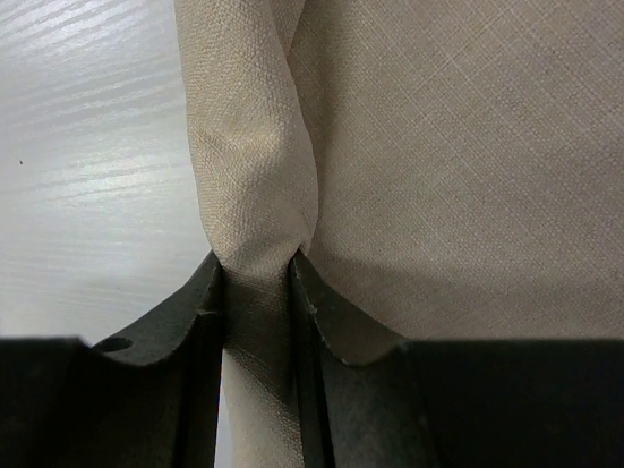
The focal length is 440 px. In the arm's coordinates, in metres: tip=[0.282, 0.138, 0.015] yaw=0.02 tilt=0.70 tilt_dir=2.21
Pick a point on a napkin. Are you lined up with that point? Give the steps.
Napkin: at (446, 128)
Going straight down, the gripper lands at: (272, 245)
Error right in the picture ≈ 0.053 m
Error up in the picture ≈ 0.046 m
Picture right, in the arm's axes = (cos(yaw), sin(yaw)) = (cos(0.02), sin(0.02)) = (1.000, 0.020)
Picture up, in the arm's axes = (-sin(yaw), cos(yaw)) = (-0.020, 1.000)
Move = error right · picture right + error up · picture up = 0.053 · (1.000, 0.020) + 0.046 · (-0.020, 1.000) = (0.052, 0.047) m
Goal = tip + move = (0.282, 0.138) + (0.052, 0.047) = (0.334, 0.185) m
Length of the move = √(0.052² + 0.047²) = 0.070 m
Lined up (within 0.02 m)? 0.070 ≥ 0.02, so no
